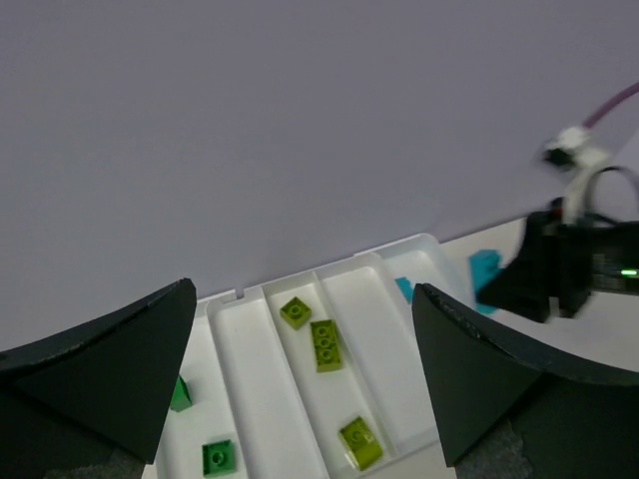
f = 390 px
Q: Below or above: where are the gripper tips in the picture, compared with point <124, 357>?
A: Above.
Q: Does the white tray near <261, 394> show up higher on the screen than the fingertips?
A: No.
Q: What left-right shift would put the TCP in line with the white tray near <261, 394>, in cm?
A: 6.7 cm to the left.
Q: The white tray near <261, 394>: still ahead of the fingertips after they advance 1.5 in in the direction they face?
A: Yes.
